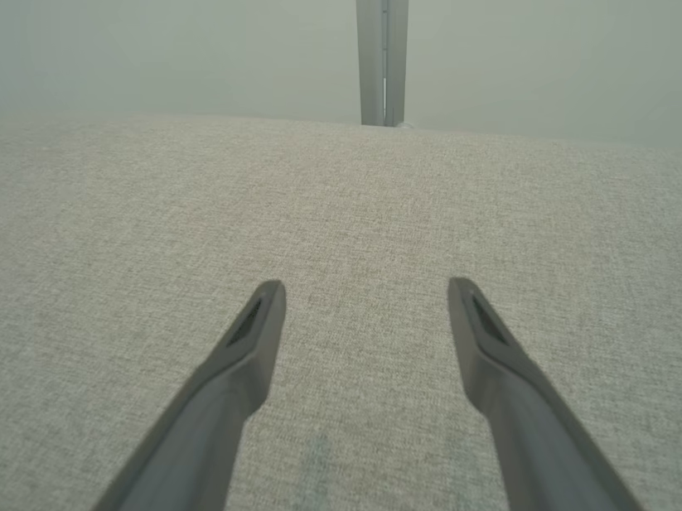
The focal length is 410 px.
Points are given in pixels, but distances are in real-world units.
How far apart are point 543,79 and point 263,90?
42.0 cm

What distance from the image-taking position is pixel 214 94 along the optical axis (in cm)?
68.8

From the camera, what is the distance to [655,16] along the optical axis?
47.3 cm

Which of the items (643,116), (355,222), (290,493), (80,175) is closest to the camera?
(290,493)

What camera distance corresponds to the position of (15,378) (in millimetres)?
169

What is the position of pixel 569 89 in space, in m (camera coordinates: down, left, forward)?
(-0.231, -0.318, 0.553)

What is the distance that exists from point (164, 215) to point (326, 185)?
0.332 ft

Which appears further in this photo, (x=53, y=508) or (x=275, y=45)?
(x=275, y=45)

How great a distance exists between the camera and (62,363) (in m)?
0.173

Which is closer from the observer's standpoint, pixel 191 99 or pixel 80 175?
pixel 80 175

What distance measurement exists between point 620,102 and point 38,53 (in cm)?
94.7

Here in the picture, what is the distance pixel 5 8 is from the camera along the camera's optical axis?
672 mm

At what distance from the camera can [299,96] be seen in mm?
657

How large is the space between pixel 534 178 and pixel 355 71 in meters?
0.426

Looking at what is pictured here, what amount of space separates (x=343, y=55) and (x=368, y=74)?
0.045m

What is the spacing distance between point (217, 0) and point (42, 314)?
563 mm

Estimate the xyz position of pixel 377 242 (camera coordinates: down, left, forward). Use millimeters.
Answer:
(-7, -20, 219)

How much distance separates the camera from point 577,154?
0.955ft

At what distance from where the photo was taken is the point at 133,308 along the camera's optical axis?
0.637ft

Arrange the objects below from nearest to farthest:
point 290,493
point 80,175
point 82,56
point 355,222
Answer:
point 290,493, point 355,222, point 80,175, point 82,56

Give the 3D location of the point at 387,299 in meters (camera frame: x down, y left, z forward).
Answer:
(0.021, -0.022, 0.188)

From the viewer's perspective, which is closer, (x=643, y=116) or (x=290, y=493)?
(x=290, y=493)

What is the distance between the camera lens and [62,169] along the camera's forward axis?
0.307 metres
